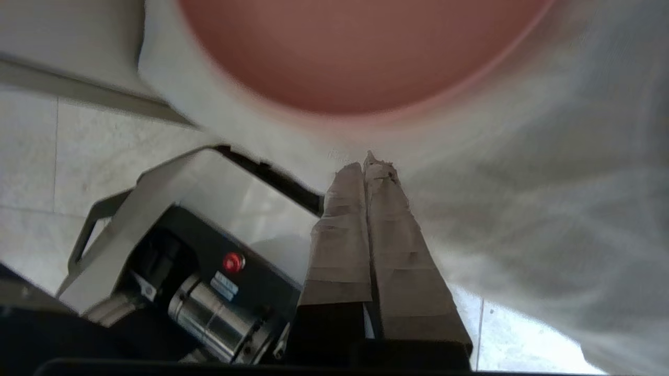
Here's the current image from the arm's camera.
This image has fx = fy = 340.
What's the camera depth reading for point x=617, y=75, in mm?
141 millimeters.
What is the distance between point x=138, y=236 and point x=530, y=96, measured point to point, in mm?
567 millimeters.
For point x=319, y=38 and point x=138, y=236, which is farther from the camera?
Point x=138, y=236.
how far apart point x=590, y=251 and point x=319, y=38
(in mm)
168 millimeters.
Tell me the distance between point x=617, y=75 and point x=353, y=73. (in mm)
116 millimeters.
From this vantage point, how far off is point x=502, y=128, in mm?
160 millimeters.
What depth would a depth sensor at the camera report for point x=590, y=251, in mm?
150 millimeters.
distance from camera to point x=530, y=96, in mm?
154 millimeters.
